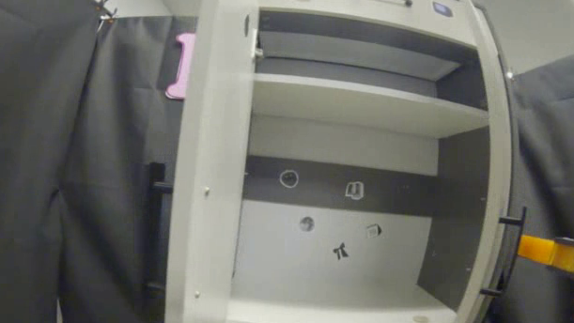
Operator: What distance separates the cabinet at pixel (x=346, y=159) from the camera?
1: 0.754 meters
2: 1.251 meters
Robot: 1
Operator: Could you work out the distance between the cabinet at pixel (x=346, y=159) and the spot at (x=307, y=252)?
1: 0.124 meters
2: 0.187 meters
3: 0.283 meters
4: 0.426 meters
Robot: 3
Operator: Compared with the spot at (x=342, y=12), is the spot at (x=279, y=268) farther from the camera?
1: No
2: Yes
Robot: 2
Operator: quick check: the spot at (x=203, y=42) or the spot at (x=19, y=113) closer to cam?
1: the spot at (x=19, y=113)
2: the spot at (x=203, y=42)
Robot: 2
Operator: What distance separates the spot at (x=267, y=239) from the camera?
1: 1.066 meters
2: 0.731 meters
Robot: 2
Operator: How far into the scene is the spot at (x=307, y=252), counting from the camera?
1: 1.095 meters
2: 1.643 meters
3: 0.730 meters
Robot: 3
